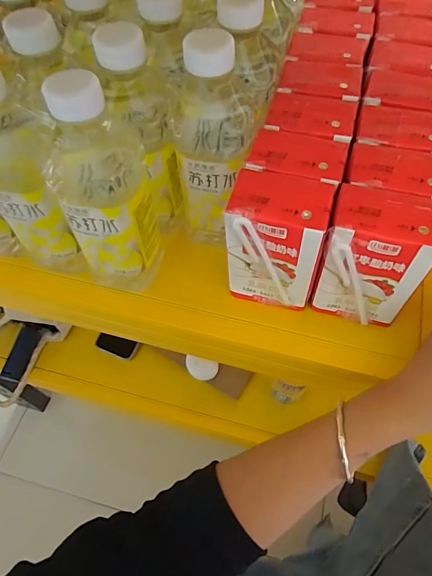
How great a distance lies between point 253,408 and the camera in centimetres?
65.8

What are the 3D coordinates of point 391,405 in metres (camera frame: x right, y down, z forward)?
(0.115, 0.077, 0.257)

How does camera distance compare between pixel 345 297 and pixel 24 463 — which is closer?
pixel 345 297

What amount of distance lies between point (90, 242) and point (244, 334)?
2.350ft

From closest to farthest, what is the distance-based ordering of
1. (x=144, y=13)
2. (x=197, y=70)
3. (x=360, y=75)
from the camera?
(x=197, y=70) → (x=144, y=13) → (x=360, y=75)

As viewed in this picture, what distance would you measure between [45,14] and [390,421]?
343mm

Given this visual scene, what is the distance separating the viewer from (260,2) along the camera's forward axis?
10.59 inches

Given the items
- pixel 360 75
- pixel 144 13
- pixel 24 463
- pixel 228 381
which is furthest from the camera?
pixel 24 463

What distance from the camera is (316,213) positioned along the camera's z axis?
0.799 feet

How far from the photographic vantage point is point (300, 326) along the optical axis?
3.073ft

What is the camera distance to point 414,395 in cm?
25.2

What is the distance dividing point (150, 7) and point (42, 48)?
0.260 feet

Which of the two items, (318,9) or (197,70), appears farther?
(318,9)

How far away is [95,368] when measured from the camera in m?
0.700

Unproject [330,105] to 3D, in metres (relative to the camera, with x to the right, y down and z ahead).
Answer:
(0.085, -0.136, 0.295)

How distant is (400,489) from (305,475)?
312 millimetres

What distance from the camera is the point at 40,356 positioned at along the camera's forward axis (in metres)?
0.704

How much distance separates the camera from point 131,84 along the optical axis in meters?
0.270

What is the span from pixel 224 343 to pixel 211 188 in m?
0.706

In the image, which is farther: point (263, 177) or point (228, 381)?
point (228, 381)

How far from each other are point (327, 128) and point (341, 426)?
0.207m

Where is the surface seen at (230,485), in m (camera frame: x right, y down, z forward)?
(0.010, 0.137, 0.276)

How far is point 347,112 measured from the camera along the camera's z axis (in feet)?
0.952
